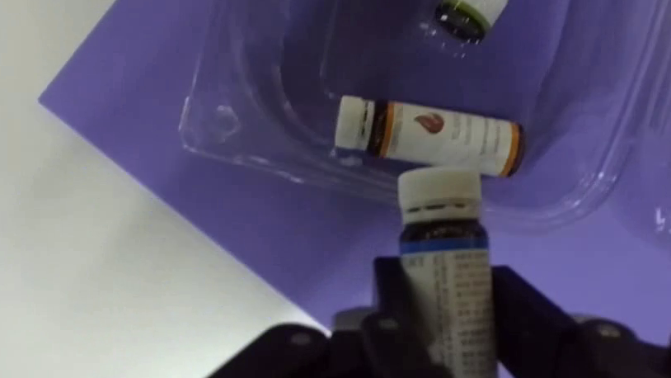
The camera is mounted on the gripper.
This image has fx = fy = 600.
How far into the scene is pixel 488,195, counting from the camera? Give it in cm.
Somewhere near 27.7 cm.
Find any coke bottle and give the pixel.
I can't find the coke bottle in this picture.
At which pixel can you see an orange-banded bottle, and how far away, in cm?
448,135, 25.0 cm
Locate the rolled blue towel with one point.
I can't tell, because I don't see any rolled blue towel.
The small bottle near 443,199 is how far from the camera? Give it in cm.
Estimated at 16.2 cm.
